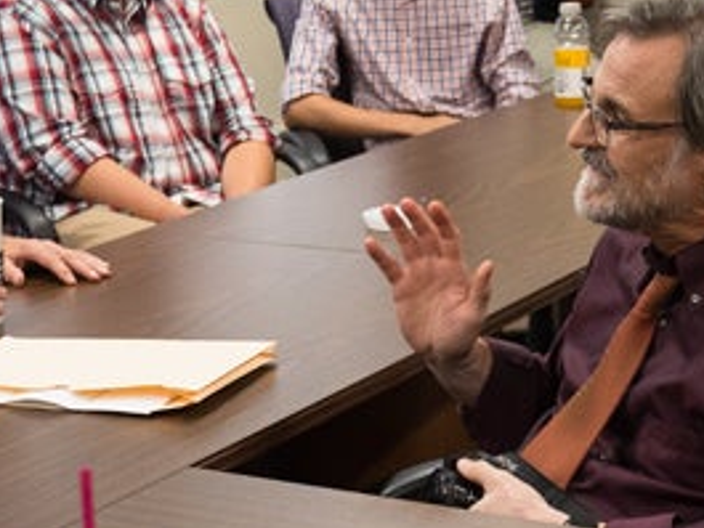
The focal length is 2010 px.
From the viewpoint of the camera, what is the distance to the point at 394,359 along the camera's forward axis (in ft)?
8.55

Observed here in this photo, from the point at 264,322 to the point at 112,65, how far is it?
1.70 metres

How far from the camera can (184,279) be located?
307cm

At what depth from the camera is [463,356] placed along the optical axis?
2.50 meters

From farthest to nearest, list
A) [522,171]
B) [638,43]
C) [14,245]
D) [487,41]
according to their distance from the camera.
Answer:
[487,41] > [522,171] > [14,245] > [638,43]

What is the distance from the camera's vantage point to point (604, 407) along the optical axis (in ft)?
7.73

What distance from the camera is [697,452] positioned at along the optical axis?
228 centimetres

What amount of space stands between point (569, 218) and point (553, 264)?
31cm

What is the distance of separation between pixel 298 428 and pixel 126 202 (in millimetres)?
1874

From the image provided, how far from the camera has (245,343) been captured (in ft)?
8.76

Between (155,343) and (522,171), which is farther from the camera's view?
(522,171)

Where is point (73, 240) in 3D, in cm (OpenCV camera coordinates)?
(-57, -5, 421)

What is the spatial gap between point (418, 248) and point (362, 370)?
21cm

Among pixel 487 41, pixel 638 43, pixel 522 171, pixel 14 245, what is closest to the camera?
pixel 638 43

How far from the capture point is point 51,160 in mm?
4256

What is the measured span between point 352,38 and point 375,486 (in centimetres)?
211

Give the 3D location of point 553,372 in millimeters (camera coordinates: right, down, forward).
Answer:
(265, 143, 2636)

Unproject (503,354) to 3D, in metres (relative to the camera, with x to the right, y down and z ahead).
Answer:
(0.19, 0.12, 2.58)

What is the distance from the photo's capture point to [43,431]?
2.39 metres

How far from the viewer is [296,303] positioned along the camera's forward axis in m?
2.90

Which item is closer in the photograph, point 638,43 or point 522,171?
point 638,43

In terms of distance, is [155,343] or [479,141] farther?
[479,141]

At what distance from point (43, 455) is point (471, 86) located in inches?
121
